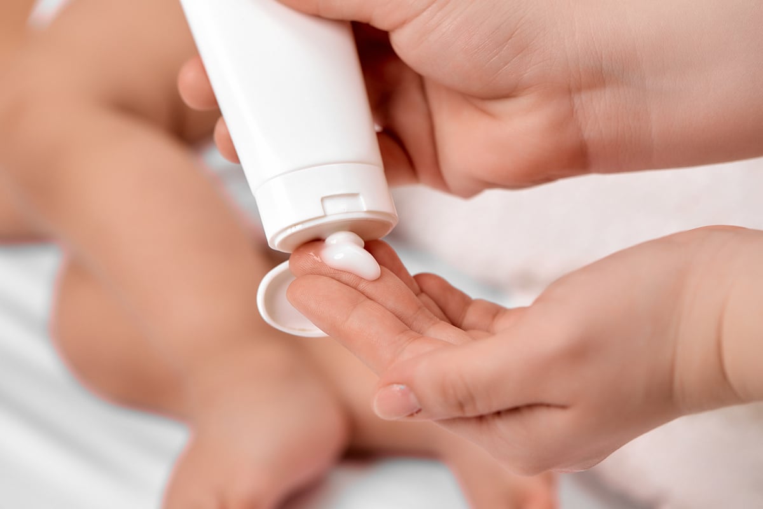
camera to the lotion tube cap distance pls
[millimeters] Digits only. 323
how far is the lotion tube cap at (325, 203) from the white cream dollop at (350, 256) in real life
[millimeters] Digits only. 17
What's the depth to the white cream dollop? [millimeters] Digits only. 322
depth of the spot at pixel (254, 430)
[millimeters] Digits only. 425
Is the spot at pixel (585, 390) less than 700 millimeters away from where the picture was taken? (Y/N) Y
